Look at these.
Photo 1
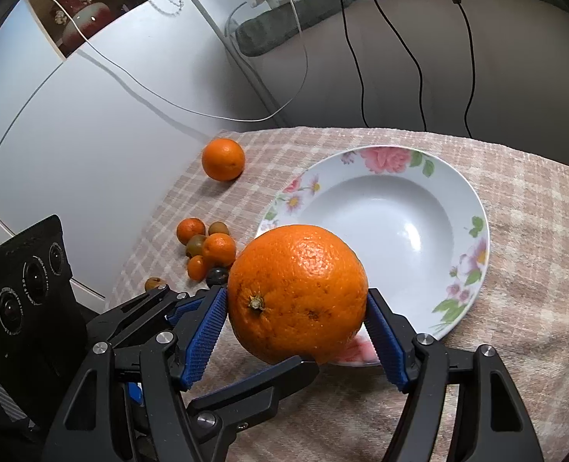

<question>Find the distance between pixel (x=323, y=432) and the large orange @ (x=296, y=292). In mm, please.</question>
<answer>113 millimetres.</answer>
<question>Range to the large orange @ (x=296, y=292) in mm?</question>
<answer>90 millimetres.</answer>
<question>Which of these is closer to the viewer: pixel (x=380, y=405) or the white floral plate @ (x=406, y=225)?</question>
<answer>Pixel (x=380, y=405).</answer>
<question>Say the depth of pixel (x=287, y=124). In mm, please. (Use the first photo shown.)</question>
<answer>587 millimetres.</answer>
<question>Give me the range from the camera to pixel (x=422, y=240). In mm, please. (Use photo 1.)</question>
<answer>154 millimetres.</answer>
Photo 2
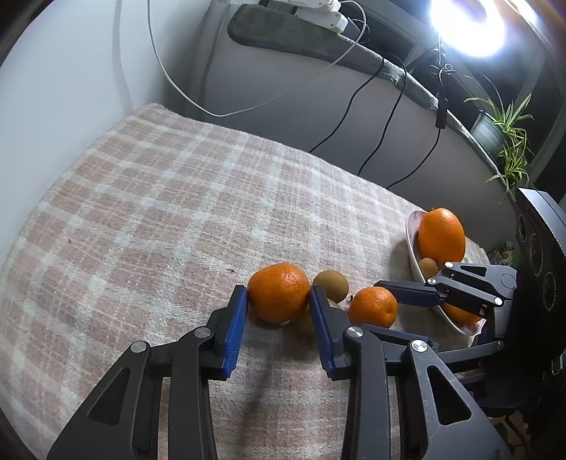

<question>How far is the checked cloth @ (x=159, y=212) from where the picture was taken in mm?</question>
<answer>149 millimetres.</answer>
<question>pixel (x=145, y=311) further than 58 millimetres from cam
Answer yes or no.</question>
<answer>Yes.</answer>
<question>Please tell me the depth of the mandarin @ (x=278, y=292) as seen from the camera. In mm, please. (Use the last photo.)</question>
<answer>114 millimetres.</answer>
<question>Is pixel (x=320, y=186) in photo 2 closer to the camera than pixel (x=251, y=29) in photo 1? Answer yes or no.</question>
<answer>Yes.</answer>
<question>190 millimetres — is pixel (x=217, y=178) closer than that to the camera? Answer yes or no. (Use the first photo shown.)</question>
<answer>No.</answer>
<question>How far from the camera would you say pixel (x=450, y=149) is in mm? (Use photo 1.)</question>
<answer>192 millimetres.</answer>
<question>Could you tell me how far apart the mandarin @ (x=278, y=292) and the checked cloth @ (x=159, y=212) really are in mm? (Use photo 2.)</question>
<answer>109 millimetres.</answer>
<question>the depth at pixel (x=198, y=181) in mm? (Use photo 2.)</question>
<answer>184 millimetres.</answer>
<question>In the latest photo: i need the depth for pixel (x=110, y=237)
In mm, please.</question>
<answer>120 millimetres.</answer>
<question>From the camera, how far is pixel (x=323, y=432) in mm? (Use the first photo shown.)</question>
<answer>113 millimetres.</answer>
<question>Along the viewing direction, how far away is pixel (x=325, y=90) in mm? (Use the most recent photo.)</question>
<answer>329 millimetres.</answer>
